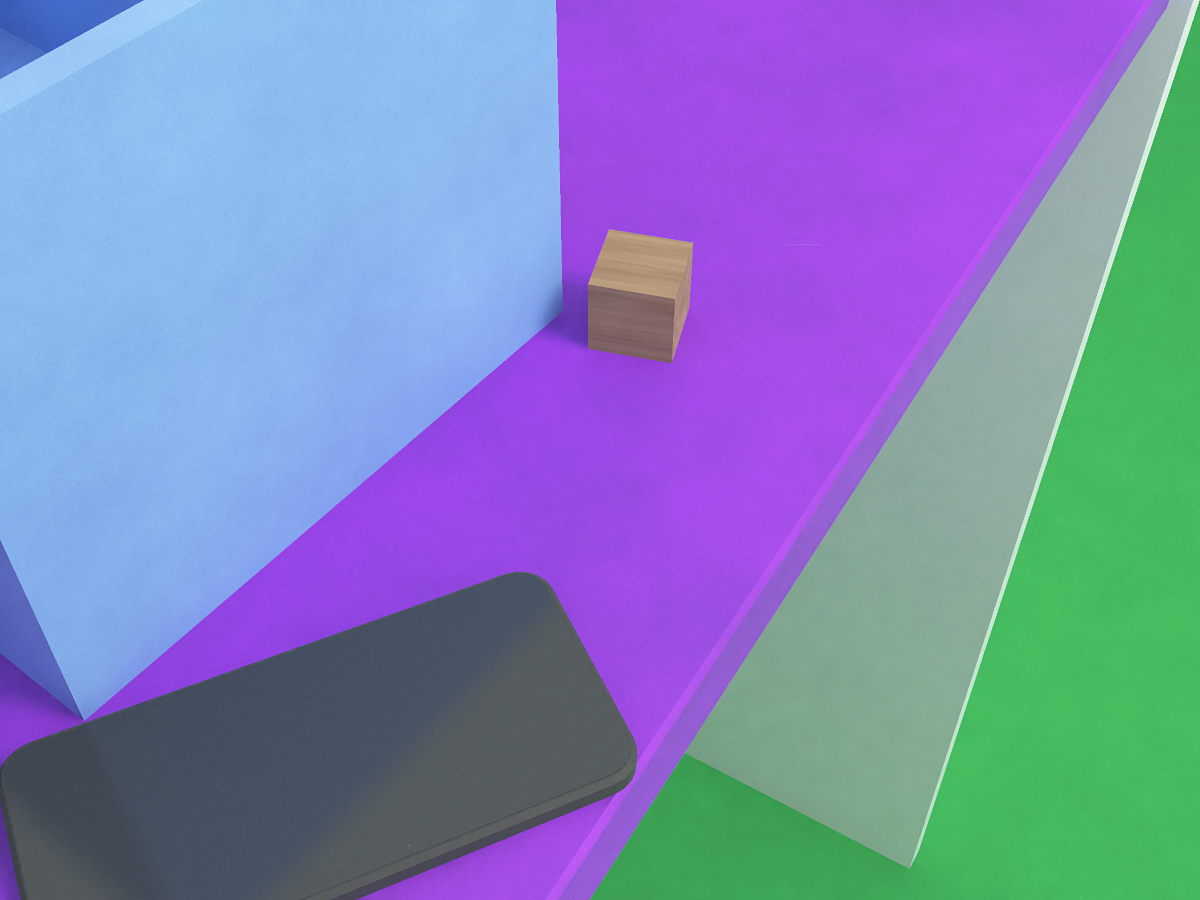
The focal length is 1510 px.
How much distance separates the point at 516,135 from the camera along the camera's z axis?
43.0 cm

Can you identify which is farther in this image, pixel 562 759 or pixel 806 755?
pixel 806 755

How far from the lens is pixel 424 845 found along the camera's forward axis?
36.1 cm

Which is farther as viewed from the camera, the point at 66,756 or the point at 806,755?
the point at 806,755

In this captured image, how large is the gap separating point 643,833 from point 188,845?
0.98m

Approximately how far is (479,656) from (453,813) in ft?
0.15

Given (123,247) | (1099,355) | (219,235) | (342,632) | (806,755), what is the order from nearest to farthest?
(123,247), (219,235), (342,632), (806,755), (1099,355)

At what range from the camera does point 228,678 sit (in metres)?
0.39

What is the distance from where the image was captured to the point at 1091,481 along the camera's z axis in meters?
1.57

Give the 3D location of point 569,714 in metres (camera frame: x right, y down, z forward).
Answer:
(-0.008, 0.068, 0.385)

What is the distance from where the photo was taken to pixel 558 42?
23.95 inches

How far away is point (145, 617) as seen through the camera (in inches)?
15.52

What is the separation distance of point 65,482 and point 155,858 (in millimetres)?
92

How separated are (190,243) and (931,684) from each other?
851mm

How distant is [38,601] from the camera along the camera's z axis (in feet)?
1.17

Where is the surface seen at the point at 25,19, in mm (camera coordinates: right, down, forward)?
(-225, -169, 592)

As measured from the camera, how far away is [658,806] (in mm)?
1317
